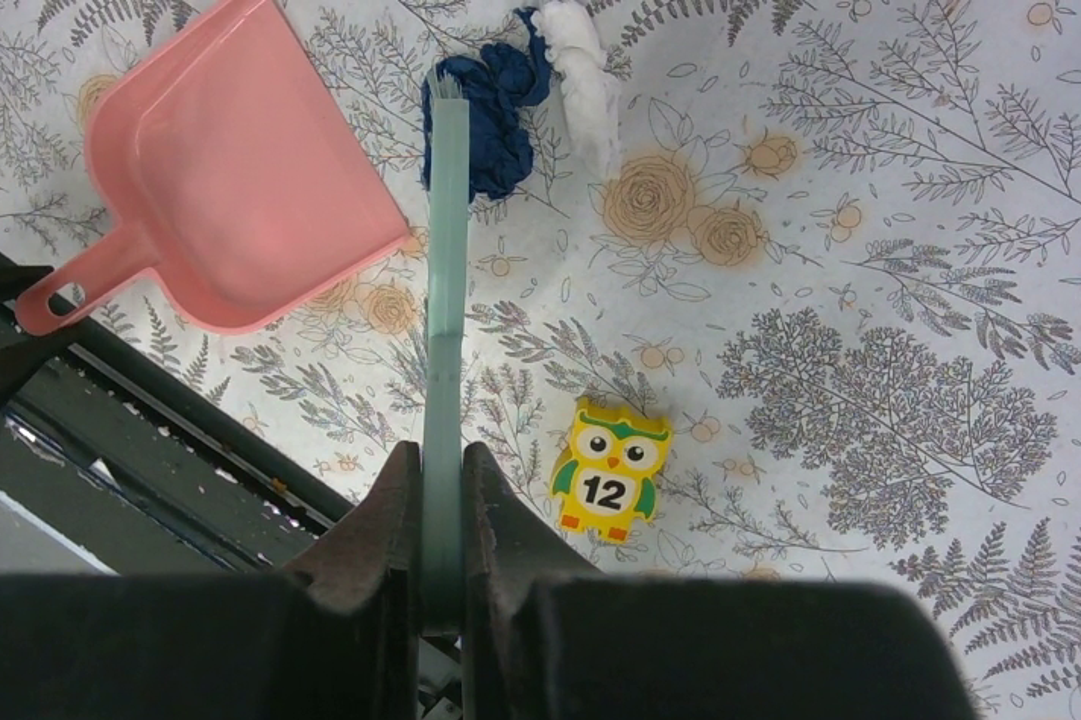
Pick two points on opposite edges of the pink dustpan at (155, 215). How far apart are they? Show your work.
Physical size ≈ 19.5 cm
Endpoints: (23, 294), (337, 107)
Size in the image = sqrt((337 - 23)^2 + (294 - 107)^2) = 365 px
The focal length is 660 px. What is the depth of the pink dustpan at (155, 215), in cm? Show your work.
Depth = focal length * physical size / size in the image = 660 * 19.5 / 365 = 35.3 cm
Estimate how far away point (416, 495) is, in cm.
10.8
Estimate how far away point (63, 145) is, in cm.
36.8
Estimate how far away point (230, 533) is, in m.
0.421
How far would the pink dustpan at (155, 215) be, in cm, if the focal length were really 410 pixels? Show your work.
Depth = focal length * physical size / size in the image = 410 * 19.5 / 365 = 21.9 cm
